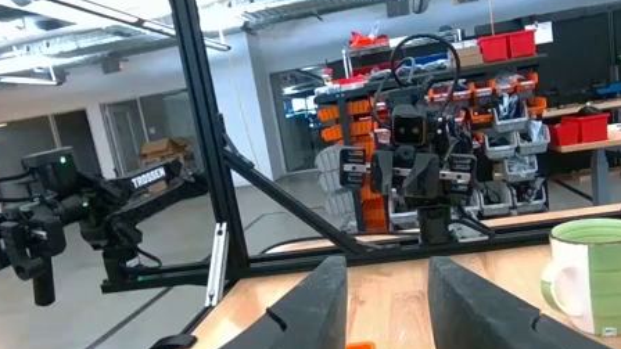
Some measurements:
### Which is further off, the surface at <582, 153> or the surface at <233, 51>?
The surface at <233, 51> sits farther back.

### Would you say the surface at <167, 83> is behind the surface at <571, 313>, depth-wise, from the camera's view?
Yes

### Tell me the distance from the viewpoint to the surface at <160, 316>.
Approximately 2.77 m.

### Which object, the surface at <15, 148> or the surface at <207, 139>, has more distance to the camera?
Looks like the surface at <15, 148>.

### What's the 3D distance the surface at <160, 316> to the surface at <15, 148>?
The distance is about 3.53 m.

